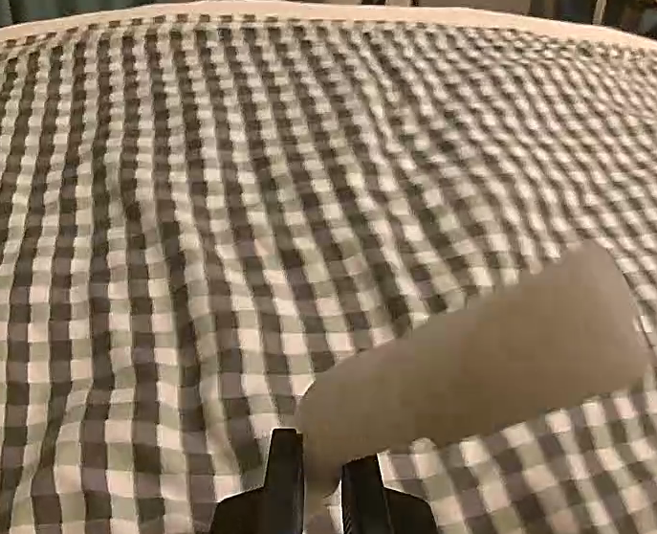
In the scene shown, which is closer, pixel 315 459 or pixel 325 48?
pixel 315 459

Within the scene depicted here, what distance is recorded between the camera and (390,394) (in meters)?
0.093

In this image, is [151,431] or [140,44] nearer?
[151,431]

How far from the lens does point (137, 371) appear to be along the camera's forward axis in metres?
0.214

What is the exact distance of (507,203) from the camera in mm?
301

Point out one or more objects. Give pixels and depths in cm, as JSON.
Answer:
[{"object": "checked bed cover", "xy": [52, 313], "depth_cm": 23.3}, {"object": "white squashy roll", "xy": [482, 370], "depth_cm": 7.9}]

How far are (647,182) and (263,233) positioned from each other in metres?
0.252

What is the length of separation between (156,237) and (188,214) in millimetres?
21

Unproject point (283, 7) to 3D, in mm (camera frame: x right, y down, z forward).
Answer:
(-38, -228, 481)

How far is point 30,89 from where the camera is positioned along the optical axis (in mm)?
364

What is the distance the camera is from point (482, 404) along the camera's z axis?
80mm

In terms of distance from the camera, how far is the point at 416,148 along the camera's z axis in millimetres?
347

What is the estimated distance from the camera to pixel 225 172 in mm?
311

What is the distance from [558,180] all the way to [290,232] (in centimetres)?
16.8

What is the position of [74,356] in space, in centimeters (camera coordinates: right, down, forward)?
(-10.2, 3.5, 21.8)

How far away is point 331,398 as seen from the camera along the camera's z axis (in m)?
0.107

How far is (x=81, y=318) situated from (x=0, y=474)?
0.255ft

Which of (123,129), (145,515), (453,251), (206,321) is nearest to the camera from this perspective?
(145,515)
